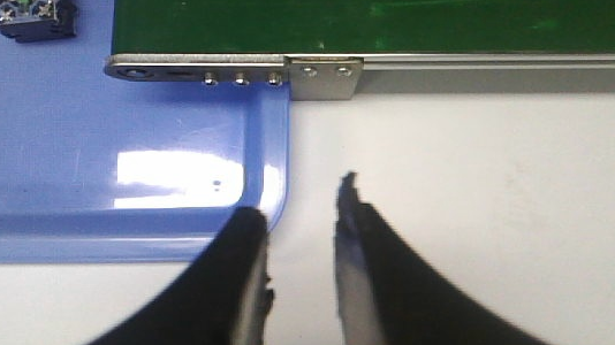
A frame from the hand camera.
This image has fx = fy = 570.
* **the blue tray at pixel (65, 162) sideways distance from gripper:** Left: 0.121 m.
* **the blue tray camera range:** 0.299 m.
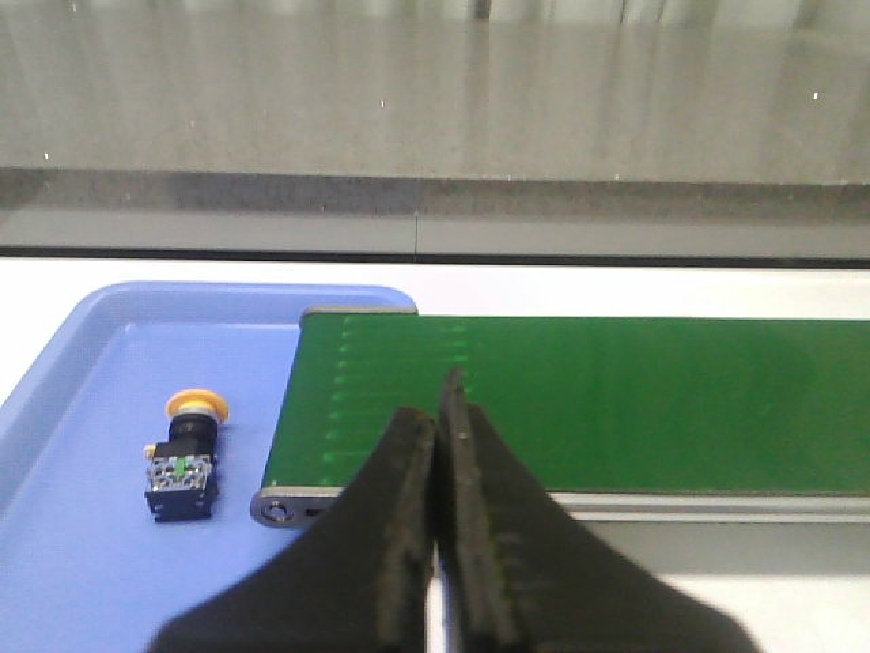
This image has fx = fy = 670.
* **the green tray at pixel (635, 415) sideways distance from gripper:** Right: 0.116 m.
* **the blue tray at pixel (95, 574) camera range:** 0.362 m.
